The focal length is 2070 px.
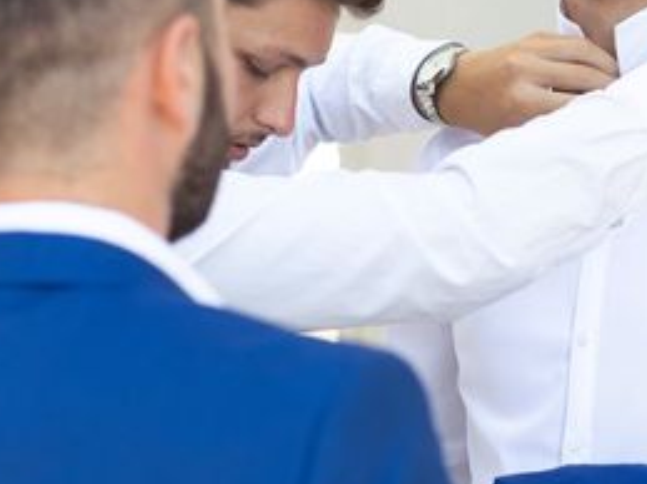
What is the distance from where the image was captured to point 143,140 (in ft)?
4.68

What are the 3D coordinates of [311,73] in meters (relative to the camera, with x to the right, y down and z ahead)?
(-0.02, -0.24, 2.98)

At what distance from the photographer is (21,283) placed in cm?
141

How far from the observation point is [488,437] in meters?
2.62

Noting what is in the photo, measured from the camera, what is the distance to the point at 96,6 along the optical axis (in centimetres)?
140

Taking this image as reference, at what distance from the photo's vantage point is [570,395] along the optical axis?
253 cm

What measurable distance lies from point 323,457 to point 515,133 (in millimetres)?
917

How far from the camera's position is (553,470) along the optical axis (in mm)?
2294

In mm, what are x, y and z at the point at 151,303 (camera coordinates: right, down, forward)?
(-114, 40, 1393)

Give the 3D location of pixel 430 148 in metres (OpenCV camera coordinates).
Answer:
(0.15, -0.13, 2.80)

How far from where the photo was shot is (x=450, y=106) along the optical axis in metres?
2.66

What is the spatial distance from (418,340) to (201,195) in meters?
1.34

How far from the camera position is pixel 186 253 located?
2.18 metres

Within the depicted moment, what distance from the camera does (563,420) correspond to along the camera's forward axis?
2.54 meters
